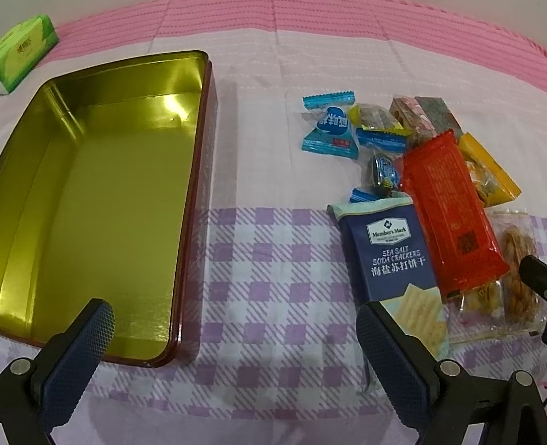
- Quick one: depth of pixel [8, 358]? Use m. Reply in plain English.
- It's roughly 0.145 metres from the lens.
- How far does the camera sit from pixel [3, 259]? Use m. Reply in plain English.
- Around 0.172 metres.
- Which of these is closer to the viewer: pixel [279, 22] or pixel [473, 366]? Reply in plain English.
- I'd say pixel [473, 366].
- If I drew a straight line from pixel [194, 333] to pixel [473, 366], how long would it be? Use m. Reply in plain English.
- Around 0.189 metres, point to point.
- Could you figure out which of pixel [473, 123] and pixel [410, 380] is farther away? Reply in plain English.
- Pixel [473, 123] sits farther back.
